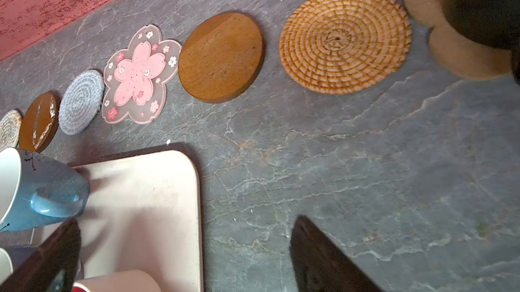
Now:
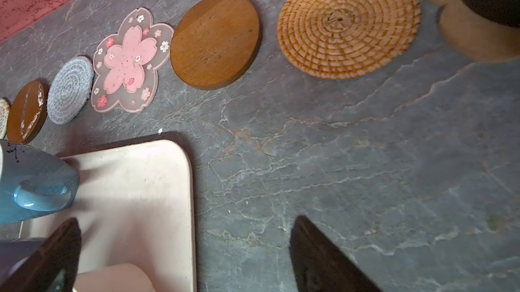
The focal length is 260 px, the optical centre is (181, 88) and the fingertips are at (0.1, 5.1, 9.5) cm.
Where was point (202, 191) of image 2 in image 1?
[209, 200]
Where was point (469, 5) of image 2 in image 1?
[454, 27]
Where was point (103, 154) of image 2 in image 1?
[113, 163]
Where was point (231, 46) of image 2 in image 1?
[236, 62]
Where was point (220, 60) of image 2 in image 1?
[226, 75]
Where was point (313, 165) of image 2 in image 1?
[313, 175]
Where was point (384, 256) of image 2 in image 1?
[381, 261]
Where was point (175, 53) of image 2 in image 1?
[182, 68]
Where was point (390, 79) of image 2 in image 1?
[385, 95]
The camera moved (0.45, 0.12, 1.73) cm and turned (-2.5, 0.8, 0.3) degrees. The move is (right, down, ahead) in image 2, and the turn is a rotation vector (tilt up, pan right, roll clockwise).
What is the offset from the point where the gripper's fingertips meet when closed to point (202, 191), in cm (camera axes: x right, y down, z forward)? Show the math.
In image 1: (209, 200)
Lens distortion: small
Without the rotation = (209, 200) rotated by (2.5, -0.8, -0.3) degrees = (205, 187)
Parallax in y = 187 − 191 = -4 px, too small to triangulate
Depth by eye ≈ 25.2 cm
Right of the camera ≈ 2.1 cm
Down from the camera ≈ 9.4 cm
Offset = (right, down, depth) − fingertips = (2.1, 9.4, 25.2) − (0.1, 5.1, 9.5) = (2.0, 4.3, 15.7) cm
Between the fingers? no
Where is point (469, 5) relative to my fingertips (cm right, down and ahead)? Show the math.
In image 1: (454, 27)
Lens distortion: small
Without the rotation = (454, 27) rotated by (2.5, -0.8, -0.3) degrees = (449, 14)
Parallax in x = 449 − 469 = -20 px
Pixels from centre = 449 − 181 = 268 px
Depth = (focal length × move right − pixels from centre × move ahead) / parallax = (260 × 0.45 − 268 × 1.73) / (-20) = (117 − 463.64) / (-20) = -346.64 / (-20) = 17.3 cm
Right of the camera ≈ 19.3 cm
Down from the camera ≈ -5.2 cm
Offset = (right, down, depth) − fingertips = (19.3, -5.2, 17.3) − (0.1, 5.1, 9.5) = (19.2, -10.3, 7.8) cm
Between the fingers? no
